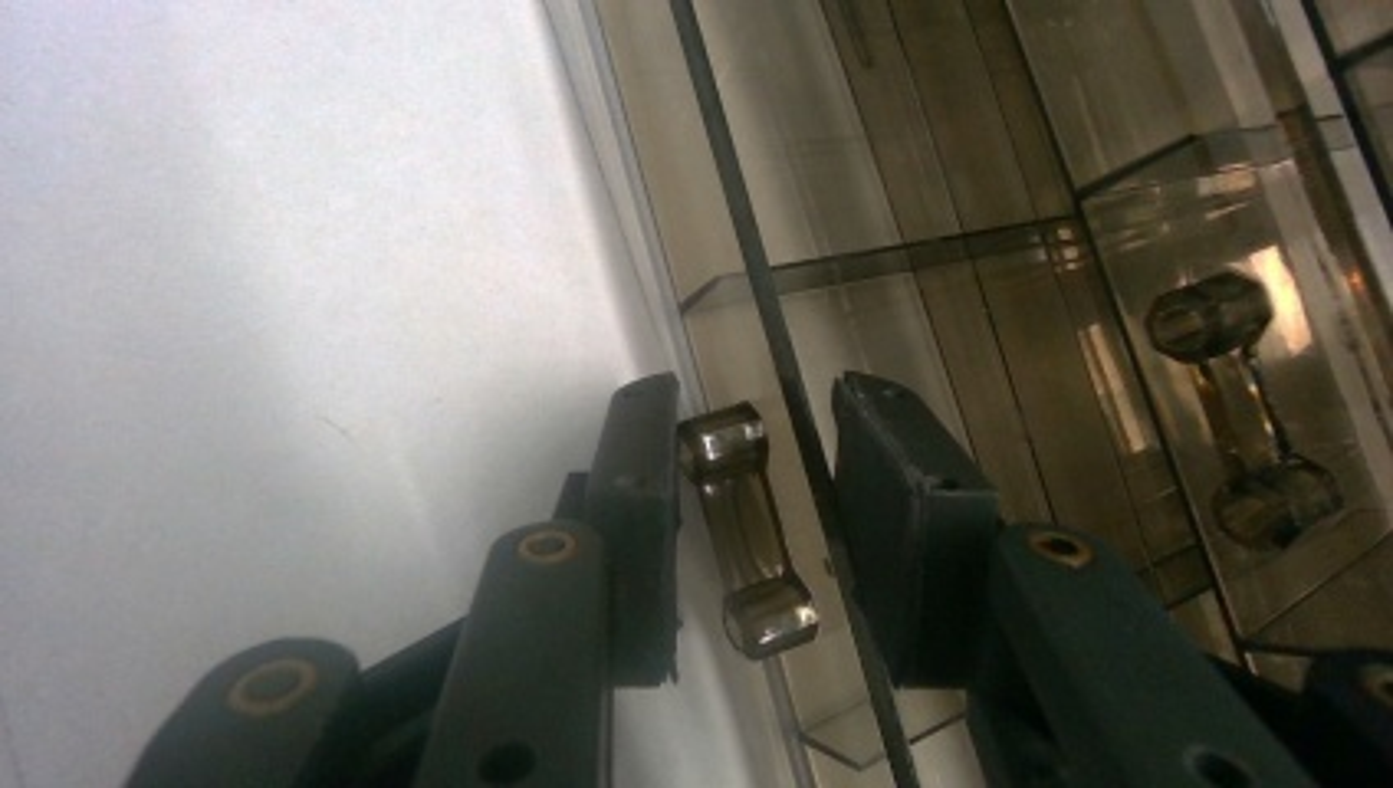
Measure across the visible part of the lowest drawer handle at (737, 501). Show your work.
Real span ≈ 2.9 cm
Opposite edges: (713, 415), (780, 652)
Span in pixels = √((780 − 713)² + (652 − 415)²) = 246 px
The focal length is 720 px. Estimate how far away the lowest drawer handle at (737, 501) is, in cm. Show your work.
Depth = focal length × real span / span in pixels = 720 × 2.9 / 246 = 8.5 cm
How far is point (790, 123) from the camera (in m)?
0.138
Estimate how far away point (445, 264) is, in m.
0.109
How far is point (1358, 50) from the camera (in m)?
0.078
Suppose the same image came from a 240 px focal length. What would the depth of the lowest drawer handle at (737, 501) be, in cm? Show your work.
Depth = focal length × real span / span in pixels = 240 × 2.9 / 246 = 2.8 cm
